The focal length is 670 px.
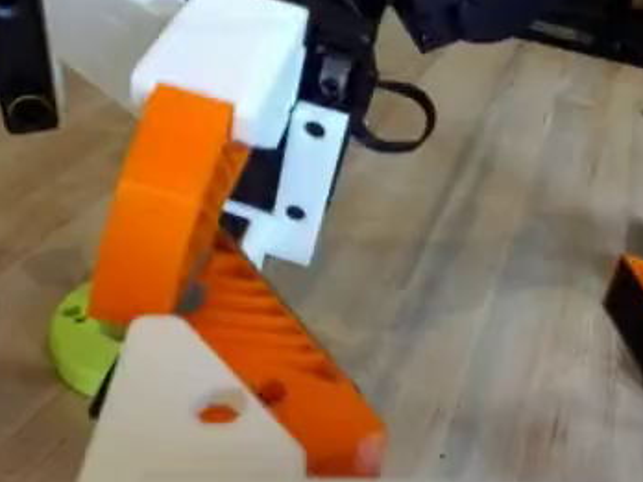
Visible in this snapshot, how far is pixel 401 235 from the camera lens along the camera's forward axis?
0.503m

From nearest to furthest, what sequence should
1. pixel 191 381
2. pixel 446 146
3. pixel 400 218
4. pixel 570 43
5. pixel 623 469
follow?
pixel 191 381
pixel 623 469
pixel 400 218
pixel 446 146
pixel 570 43

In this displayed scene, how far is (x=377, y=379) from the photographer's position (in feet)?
1.255

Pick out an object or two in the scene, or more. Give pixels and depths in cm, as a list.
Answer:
- lime-green disc (82, 335): 35.3 cm

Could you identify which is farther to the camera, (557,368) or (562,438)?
(557,368)

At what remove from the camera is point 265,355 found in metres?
0.126

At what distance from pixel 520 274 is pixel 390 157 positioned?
0.564 ft

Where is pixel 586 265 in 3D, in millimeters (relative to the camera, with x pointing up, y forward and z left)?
(-18, 503, -196)

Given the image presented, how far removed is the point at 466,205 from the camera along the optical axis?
55.0 centimetres

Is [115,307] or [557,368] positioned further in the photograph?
[557,368]

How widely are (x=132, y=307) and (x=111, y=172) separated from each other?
0.413 metres

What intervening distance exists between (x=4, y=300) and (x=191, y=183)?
0.310 meters

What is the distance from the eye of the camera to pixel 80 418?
33.5 centimetres

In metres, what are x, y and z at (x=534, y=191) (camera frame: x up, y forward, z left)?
(0.043, 0.585, -0.183)

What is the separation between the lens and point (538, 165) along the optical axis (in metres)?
0.625

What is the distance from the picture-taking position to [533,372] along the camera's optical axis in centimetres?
40.5

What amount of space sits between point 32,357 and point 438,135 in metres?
0.426

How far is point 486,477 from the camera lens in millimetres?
339
